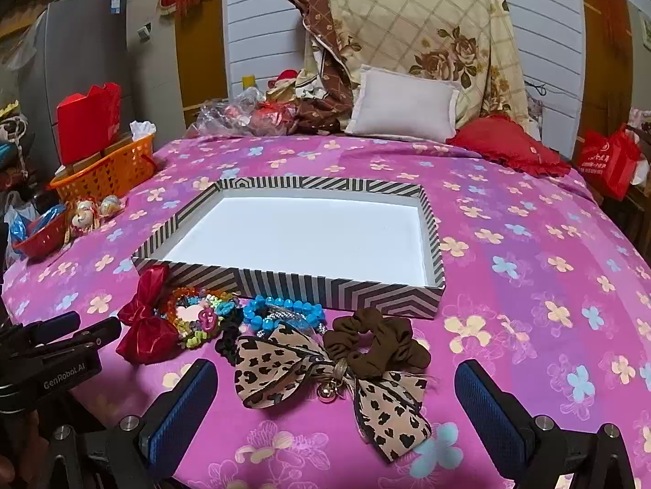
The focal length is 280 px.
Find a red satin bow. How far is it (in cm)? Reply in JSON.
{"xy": [150, 340], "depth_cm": 20.3}
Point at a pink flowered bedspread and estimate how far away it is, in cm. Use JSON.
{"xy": [551, 298], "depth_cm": 25.1}
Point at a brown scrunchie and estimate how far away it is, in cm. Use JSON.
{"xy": [394, 350], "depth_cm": 17.1}
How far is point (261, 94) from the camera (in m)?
1.00
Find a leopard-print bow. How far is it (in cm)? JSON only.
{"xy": [272, 367], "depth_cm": 17.7}
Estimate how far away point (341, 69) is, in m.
0.90
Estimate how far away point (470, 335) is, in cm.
22.3
